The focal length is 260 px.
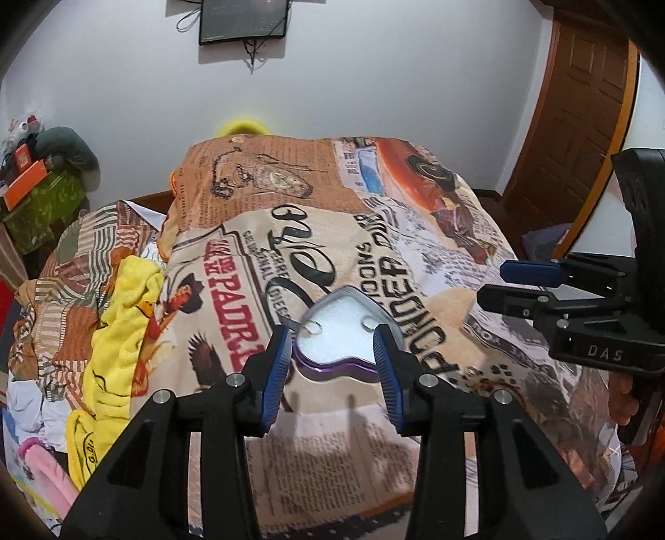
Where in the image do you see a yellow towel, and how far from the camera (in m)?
[121,316], 0.283 m

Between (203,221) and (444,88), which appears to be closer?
(203,221)

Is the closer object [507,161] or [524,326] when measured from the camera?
[524,326]

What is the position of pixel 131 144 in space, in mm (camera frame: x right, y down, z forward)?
(-1055, -647, 908)

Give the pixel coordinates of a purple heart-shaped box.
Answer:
(341, 332)

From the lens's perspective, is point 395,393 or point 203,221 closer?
point 395,393

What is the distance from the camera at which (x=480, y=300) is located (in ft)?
0.48

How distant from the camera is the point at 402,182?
2.086 feet

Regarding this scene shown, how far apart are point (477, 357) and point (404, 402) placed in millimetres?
206

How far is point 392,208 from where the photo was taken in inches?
17.74

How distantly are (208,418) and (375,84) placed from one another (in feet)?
4.87

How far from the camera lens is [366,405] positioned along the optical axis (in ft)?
0.66

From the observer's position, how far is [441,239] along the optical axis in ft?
1.47

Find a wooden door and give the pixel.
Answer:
(582,104)

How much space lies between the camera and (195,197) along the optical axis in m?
0.42

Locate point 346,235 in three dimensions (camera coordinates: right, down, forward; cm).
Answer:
(2.0, -4.7, 37.4)

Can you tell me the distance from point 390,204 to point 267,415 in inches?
17.73

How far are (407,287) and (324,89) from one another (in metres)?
1.20

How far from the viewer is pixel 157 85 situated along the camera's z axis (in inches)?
29.95

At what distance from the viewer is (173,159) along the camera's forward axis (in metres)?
1.08
